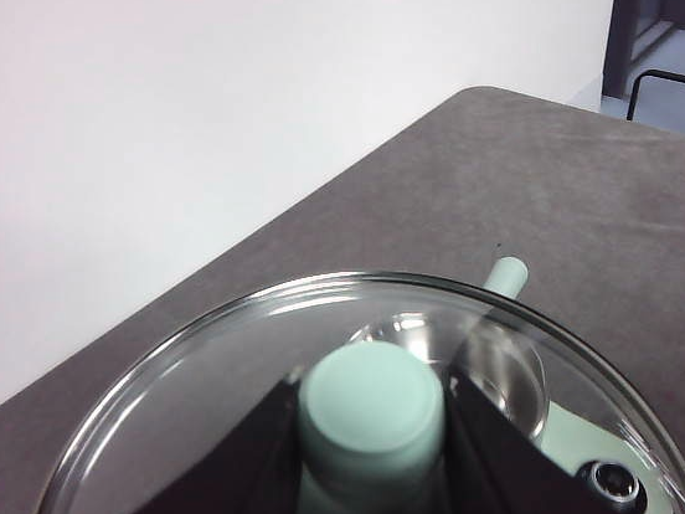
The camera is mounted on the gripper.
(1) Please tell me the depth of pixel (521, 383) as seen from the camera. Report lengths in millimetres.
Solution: Around 169 millimetres.
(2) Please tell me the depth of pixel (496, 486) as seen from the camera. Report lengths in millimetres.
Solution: Around 79 millimetres.
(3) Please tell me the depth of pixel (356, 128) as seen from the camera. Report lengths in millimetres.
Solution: Around 863 millimetres.
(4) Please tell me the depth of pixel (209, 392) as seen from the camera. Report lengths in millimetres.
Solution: Around 168 millimetres.
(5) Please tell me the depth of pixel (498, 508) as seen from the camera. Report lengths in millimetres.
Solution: Around 79 millimetres.
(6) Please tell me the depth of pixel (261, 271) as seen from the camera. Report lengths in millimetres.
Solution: Around 726 millimetres.
